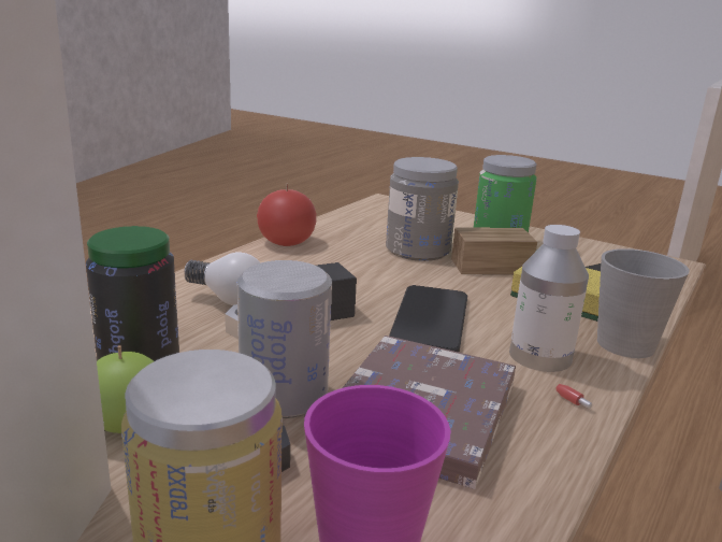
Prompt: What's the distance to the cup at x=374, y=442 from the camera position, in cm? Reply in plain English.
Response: Roughly 41.1 cm from the viewpoint.

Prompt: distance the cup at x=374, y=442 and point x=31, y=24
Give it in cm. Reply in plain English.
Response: Straight line: 29.6 cm.

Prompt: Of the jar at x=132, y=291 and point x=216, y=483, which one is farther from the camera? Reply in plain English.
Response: Looks like the jar at x=132, y=291.

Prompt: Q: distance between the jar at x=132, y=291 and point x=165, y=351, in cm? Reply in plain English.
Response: Close to 6.7 cm.

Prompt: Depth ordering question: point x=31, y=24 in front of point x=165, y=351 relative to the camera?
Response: yes

